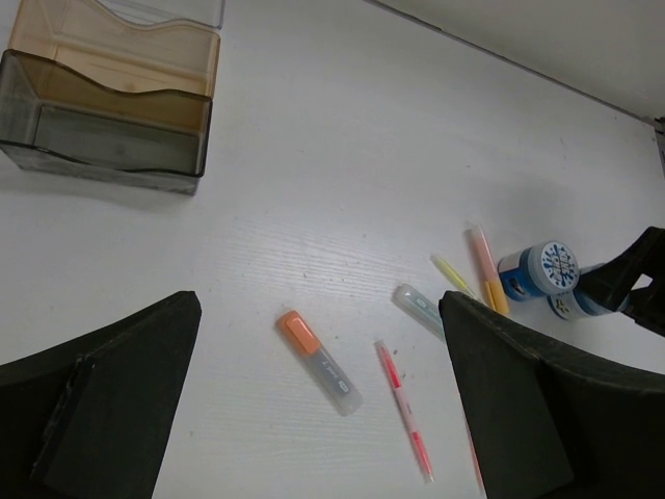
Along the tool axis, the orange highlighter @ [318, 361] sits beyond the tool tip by 3.5 inches.
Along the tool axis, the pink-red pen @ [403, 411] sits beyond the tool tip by 2.3 inches.
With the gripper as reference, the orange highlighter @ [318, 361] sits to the left.
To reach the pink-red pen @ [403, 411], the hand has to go right.
